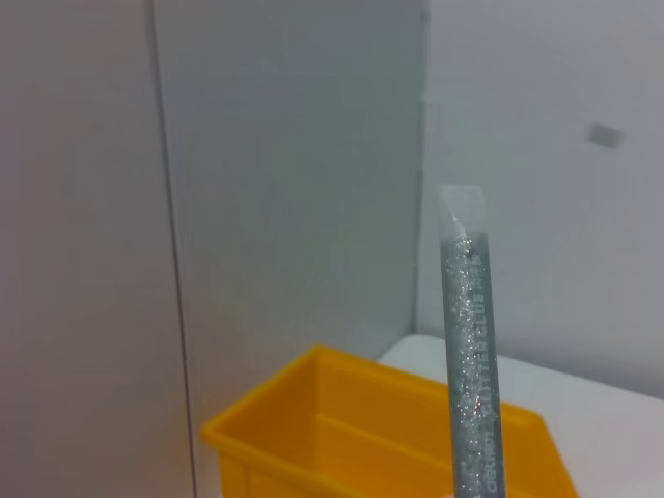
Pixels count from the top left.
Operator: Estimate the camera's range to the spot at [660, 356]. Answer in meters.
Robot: 0.697 meters.
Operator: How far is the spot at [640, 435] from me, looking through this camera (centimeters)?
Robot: 61.1 centimeters.
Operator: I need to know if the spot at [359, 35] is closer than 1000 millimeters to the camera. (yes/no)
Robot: Yes.
